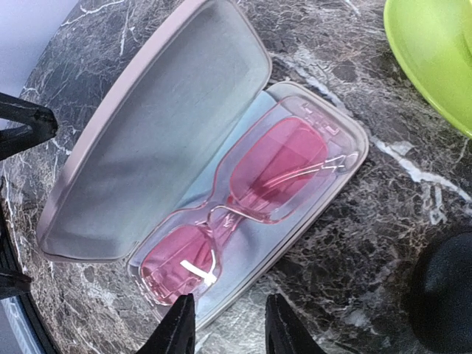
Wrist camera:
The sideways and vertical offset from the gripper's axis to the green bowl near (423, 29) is 13.0 centimeters right and 12.8 centimeters up.
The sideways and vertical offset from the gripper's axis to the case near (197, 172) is 2.1 centimeters left and 2.2 centimeters up.
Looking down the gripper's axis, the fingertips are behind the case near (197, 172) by 8.2 centimeters.
